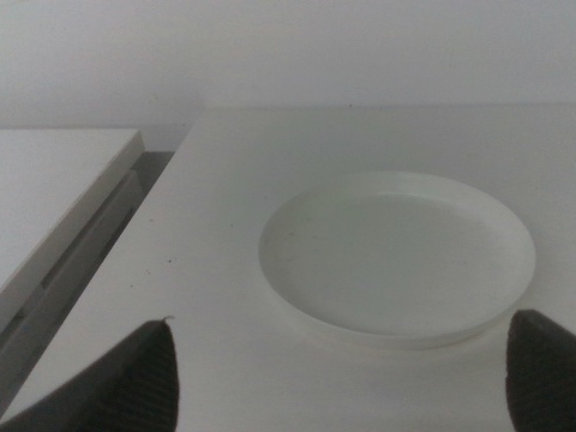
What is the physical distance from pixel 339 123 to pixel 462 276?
0.273 meters

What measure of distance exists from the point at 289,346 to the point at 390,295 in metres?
0.075

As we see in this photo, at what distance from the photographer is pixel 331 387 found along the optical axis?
0.294 m

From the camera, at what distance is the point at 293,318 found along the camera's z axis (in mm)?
338

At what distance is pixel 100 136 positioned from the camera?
59.2cm

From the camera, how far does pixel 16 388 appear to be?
1.104ft

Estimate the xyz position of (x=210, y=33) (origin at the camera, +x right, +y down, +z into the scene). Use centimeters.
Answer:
(-8.1, -19.3, 58.1)

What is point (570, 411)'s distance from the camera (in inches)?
3.53

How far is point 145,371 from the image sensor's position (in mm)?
102

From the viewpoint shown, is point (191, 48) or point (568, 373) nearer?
point (568, 373)

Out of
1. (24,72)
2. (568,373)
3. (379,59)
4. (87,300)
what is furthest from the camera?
(24,72)

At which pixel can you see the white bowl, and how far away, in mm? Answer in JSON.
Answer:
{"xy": [396, 255], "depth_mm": 381}

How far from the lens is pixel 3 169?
1.774ft

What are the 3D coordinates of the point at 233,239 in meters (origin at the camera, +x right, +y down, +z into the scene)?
(-0.041, 0.018, 0.416)

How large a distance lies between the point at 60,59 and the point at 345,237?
407 mm

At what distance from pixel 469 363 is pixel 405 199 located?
17.0 centimetres

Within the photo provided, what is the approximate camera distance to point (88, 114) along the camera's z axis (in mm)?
653

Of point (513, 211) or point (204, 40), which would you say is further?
point (204, 40)
